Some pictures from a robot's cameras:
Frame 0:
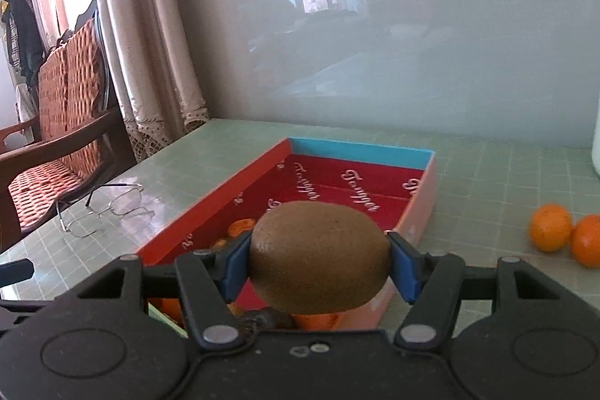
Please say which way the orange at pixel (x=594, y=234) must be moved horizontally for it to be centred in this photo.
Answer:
left
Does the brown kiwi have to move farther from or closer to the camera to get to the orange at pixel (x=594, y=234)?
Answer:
farther
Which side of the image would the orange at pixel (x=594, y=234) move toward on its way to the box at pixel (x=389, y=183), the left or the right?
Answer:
left
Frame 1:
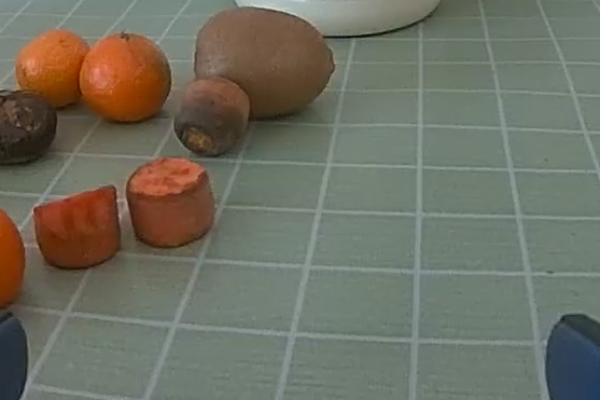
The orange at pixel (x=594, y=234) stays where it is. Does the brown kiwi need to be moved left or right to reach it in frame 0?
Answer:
right
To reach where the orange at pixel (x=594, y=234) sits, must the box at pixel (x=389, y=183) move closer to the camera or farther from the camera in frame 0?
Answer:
closer
